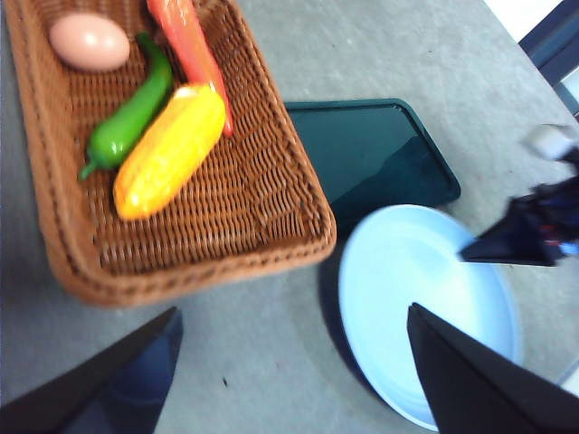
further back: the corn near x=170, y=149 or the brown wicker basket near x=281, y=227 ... The brown wicker basket
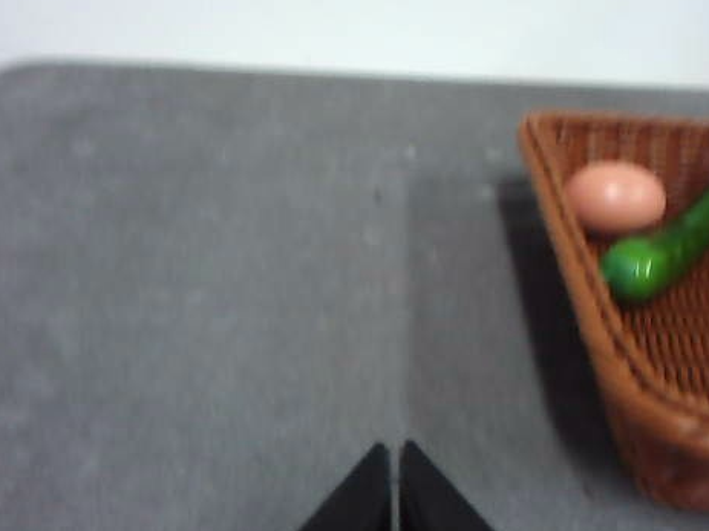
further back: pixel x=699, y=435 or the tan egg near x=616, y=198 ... The tan egg near x=616, y=198
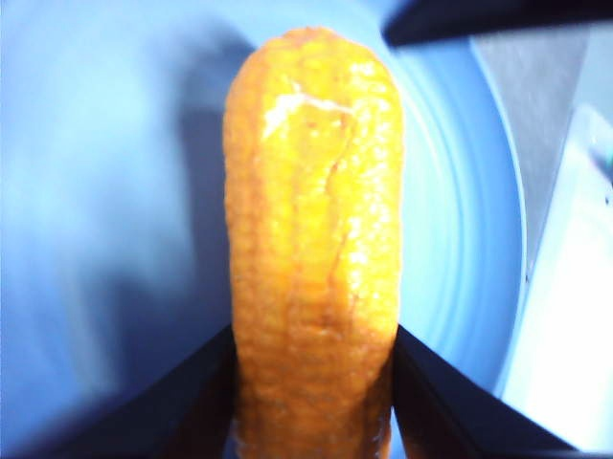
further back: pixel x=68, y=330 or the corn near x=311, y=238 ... Pixel x=68, y=330
